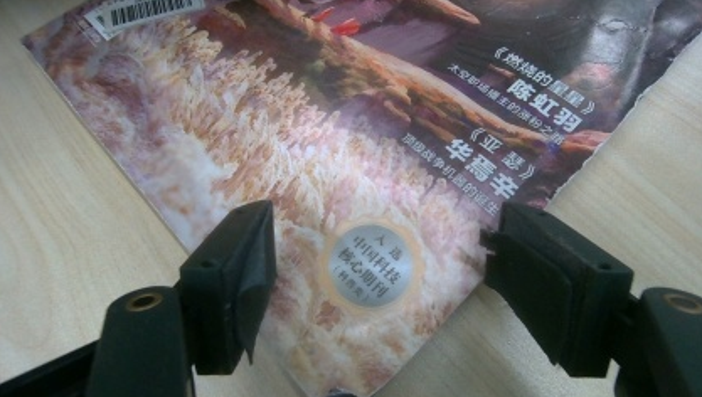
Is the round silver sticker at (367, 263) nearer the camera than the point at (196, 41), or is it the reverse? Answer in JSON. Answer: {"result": "round silver sticker at (367, 263)"}
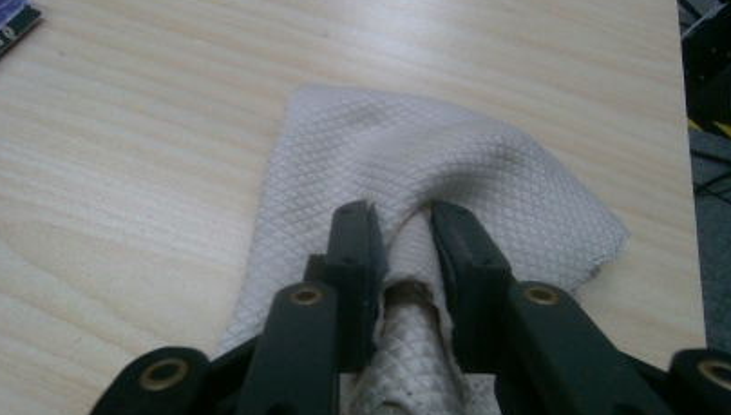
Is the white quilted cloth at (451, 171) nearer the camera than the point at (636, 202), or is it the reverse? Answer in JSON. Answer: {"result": "white quilted cloth at (451, 171)"}
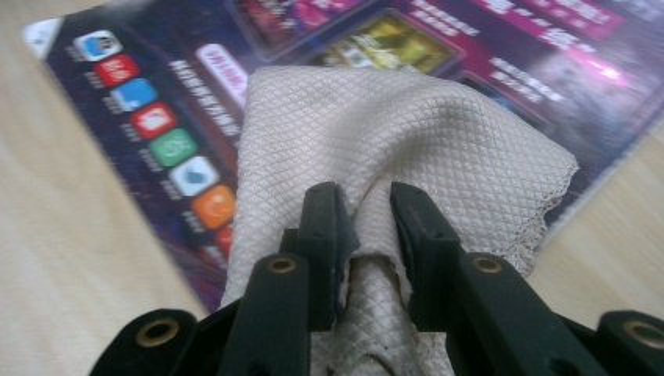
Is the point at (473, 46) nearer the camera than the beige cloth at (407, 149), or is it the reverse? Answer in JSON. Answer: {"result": "beige cloth at (407, 149)"}
